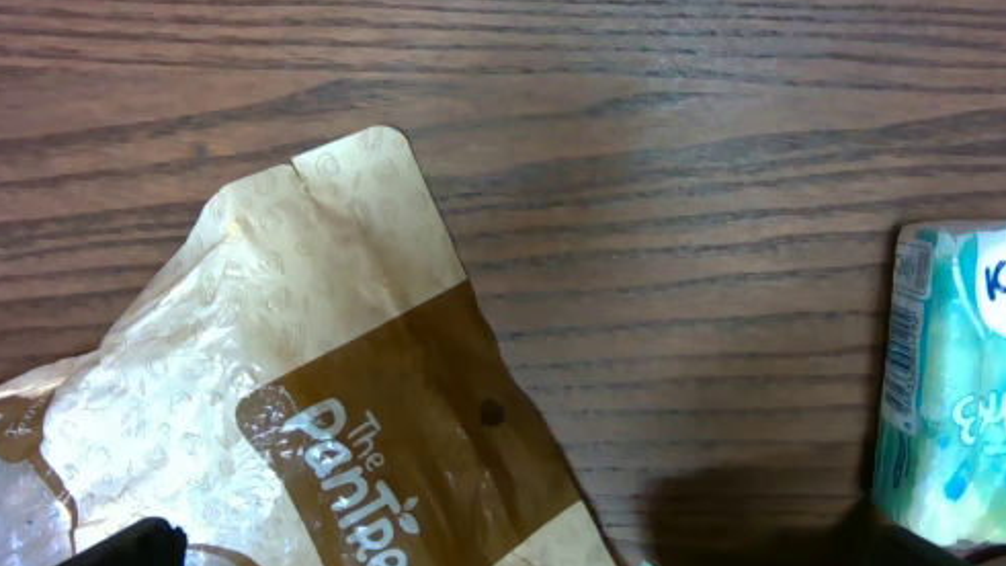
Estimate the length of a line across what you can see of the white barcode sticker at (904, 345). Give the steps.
Real size ≈ 3.2 cm
Endpoints: (897, 428), (909, 297)
Size in the image = √((909 - 897)² + (428 - 297)²) = 132 px
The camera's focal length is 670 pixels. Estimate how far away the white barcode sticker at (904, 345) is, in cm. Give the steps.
Depth = focal length · real size / size in the image = 670 · 3.2 / 132 = 16.2 cm
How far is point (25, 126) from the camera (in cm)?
17.2
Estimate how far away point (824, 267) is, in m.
0.169
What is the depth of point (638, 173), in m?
0.166
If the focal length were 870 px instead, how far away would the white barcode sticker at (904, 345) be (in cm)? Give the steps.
Depth = focal length · real size / size in the image = 870 · 3.2 / 132 = 21.1 cm
